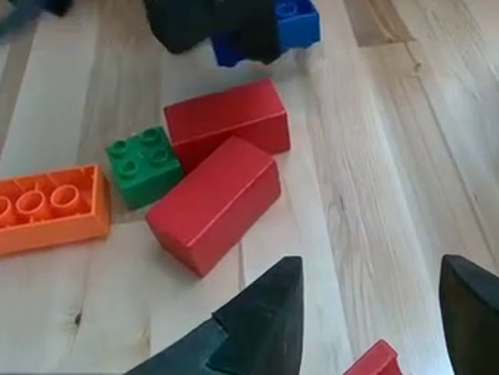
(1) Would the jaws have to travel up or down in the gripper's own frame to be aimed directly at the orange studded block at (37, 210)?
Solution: down
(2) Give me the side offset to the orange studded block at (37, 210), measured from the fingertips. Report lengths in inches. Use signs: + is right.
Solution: -5.7
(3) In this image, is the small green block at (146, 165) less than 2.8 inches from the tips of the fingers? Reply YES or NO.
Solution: NO.
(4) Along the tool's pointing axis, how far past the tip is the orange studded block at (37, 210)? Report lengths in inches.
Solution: 4.4
